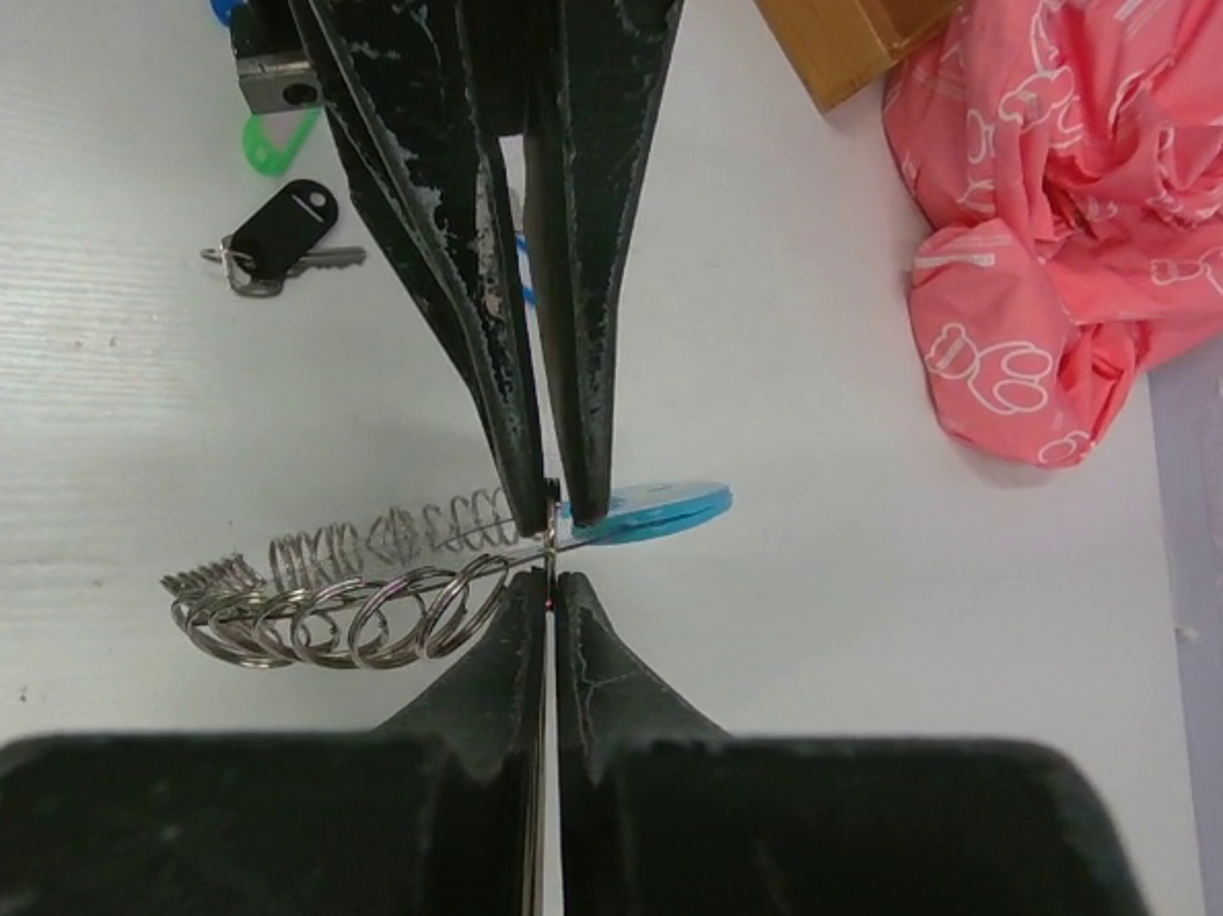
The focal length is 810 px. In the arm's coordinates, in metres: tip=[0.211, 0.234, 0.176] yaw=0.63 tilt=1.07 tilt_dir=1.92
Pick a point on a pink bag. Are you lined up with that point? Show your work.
Pink bag: pixel (1114, 155)
Where the gripper would land if lowered straight down: (349, 588)
Gap right in the image ≈ 0.364 m
Gap up in the image ≈ 0.222 m
Image right, in the arm's axes = (cos(yaw), sin(yaw)) = (cos(0.63), sin(0.63)) = (0.808, 0.589)
Image up, in the arm's axes = (-sin(yaw), cos(yaw)) = (-0.589, 0.808)
Move = gap right × image right + gap up × image up = 0.364 × (0.808, 0.589) + 0.222 × (-0.589, 0.808) = (0.163, 0.394) m
Target = tip + move = (0.211, 0.234) + (0.163, 0.394) = (0.374, 0.628) m
Distance to move = √(0.163² + 0.394²) = 0.426 m
Lined up (within 0.02 m)? 0.426 ≥ 0.02, so no
